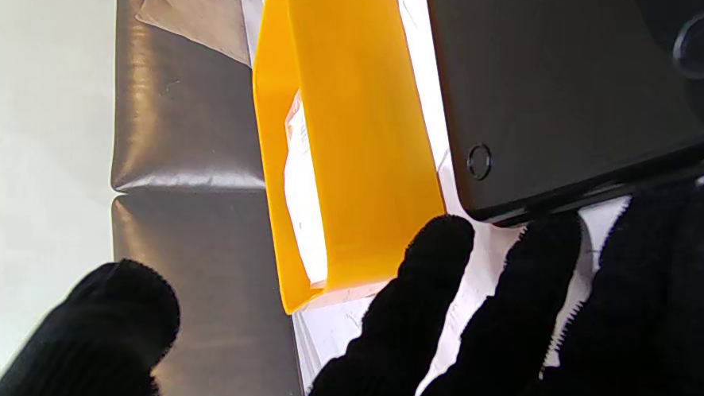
(1) Say the depth of the spot at pixel x=590, y=315.
Solution: 94 mm
(2) Now find how far the spot at pixel x=60, y=229 is from the spot at pixel x=137, y=67.
Solution: 245 mm
(3) depth from camera for the spot at pixel x=60, y=229
Solution: 508 mm
(4) Compute the depth of the spot at pixel x=40, y=161 in camera coordinates.
Solution: 532 mm
(5) distance camera the spot at pixel x=137, y=67
Solution: 636 mm
